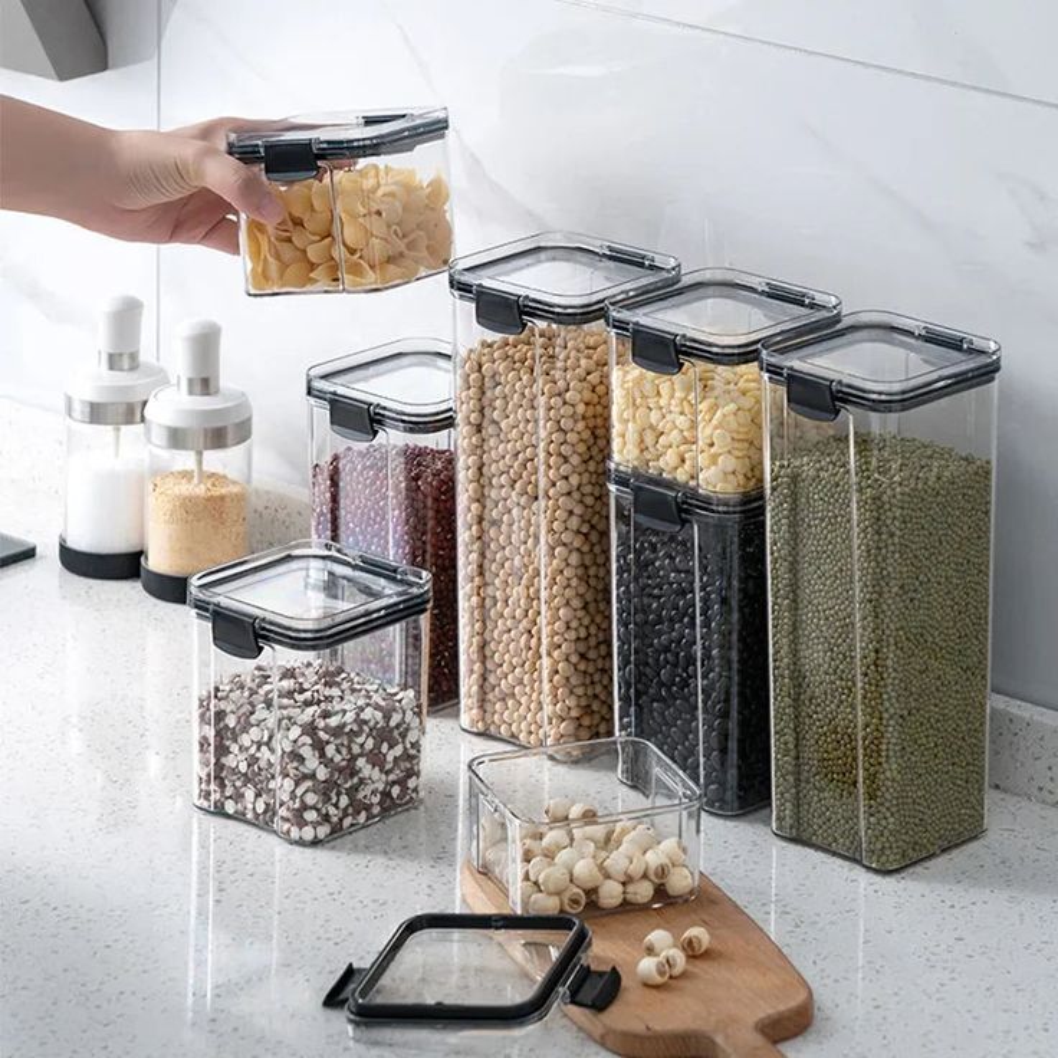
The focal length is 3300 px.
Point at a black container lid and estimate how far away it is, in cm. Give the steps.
Location: (476, 972)
Edges: (327, 995), (614, 969)
Size in pixels = √((614 − 327)² + (995 − 969)²) = 288 px
True size ≈ 13.7 cm
Distance from the camera = focal length × true size / size in pixels = 3300 × 13.7 / 288 = 157.0 cm
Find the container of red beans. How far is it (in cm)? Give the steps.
Location: (393, 473)
Edges: (364, 350), (442, 706)
Size in pixels = √((442 − 364)² + (706 − 350)²) = 364 px
True size ≈ 20.8 cm
Distance from the camera = focal length × true size / size in pixels = 3300 × 20.8 / 364 = 188.6 cm
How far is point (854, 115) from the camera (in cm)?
176.2
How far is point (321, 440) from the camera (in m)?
1.91
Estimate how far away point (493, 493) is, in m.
1.81
